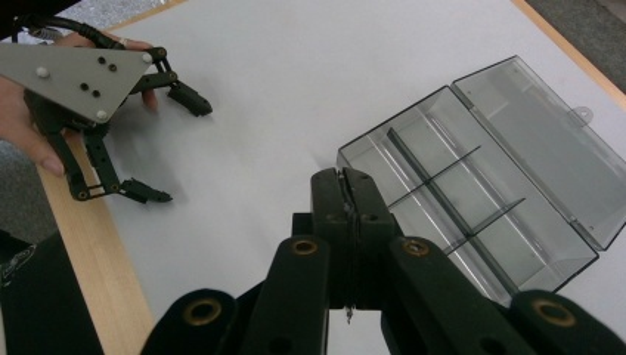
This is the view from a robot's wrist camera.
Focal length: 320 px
> Where in the image can you see a grey three-cornered plate? Not visible? Then just say "NOT_FOUND".
(78, 73)
